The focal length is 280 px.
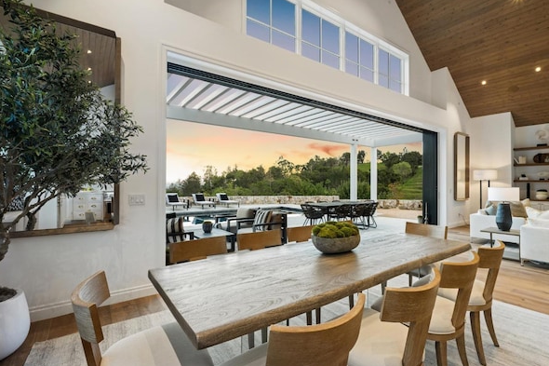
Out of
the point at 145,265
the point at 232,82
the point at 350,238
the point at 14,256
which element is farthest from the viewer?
the point at 232,82

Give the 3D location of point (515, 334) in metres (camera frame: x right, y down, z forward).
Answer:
(1.92, 1.21, 2.14)

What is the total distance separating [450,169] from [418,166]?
648cm

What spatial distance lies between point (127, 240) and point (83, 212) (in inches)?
18.4

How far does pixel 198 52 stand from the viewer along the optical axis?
11.1ft

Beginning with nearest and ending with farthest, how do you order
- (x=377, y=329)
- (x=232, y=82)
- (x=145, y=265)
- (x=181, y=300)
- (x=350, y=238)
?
(x=181, y=300), (x=377, y=329), (x=350, y=238), (x=145, y=265), (x=232, y=82)

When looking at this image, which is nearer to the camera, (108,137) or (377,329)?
(377,329)

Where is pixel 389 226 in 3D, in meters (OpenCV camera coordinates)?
(3.35, 1.28, 7.96)

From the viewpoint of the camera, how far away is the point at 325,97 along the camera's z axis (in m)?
4.81

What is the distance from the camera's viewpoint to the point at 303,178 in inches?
542

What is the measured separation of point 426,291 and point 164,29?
3467 mm

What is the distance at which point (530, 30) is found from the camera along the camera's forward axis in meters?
5.80

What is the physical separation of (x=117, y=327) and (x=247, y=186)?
9.94 m

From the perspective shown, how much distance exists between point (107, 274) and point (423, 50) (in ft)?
26.8

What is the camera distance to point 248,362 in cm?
114

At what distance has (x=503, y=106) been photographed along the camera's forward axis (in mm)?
7725

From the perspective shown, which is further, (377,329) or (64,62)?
(64,62)

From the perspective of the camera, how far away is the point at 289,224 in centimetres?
883

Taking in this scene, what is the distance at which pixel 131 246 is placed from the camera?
9.35 feet

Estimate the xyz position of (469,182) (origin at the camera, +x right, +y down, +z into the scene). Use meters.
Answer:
(5.80, -0.02, 8.12)

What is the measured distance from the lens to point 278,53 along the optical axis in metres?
4.19

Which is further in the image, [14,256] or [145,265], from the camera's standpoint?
[145,265]

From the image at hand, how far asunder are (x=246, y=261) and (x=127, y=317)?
1522 mm
